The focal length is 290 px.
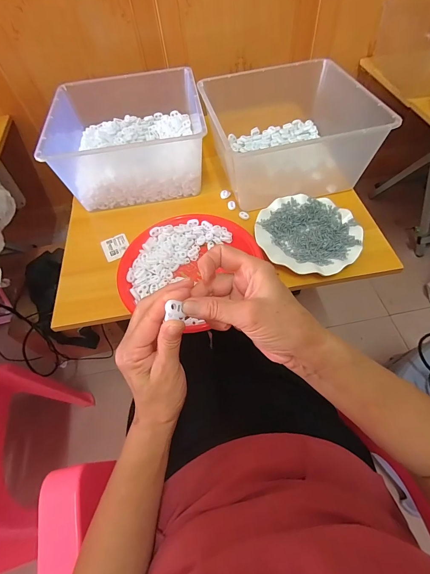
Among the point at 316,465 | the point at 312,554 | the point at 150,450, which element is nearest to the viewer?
the point at 312,554

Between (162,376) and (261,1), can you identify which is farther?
(261,1)

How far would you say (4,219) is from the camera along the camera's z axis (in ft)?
2.38

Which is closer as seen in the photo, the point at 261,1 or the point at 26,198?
the point at 261,1

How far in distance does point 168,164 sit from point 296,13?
62.6 centimetres

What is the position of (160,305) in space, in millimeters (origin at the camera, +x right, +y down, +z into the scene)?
(-47, 16, 251)

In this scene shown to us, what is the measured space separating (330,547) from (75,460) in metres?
0.82

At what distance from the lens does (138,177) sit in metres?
0.56

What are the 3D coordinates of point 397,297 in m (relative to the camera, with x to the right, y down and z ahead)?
(0.623, 0.036, 0.984)

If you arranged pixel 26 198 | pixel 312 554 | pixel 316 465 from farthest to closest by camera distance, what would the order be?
pixel 26 198 → pixel 316 465 → pixel 312 554

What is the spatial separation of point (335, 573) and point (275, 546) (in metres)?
0.05

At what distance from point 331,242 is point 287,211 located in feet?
0.34

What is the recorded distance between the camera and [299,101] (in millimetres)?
681

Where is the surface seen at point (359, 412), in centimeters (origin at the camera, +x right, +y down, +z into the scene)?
(13.7, 11.8, 27.5)

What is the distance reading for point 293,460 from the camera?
0.34 m

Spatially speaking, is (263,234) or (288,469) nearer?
(288,469)

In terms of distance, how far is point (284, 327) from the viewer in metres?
0.23

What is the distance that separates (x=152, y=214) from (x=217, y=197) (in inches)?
6.04

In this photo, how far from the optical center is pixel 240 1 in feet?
2.43

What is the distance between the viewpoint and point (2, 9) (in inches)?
26.32

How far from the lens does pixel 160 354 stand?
25.4cm

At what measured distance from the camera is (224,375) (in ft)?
1.57

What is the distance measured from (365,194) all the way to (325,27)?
2.131 feet
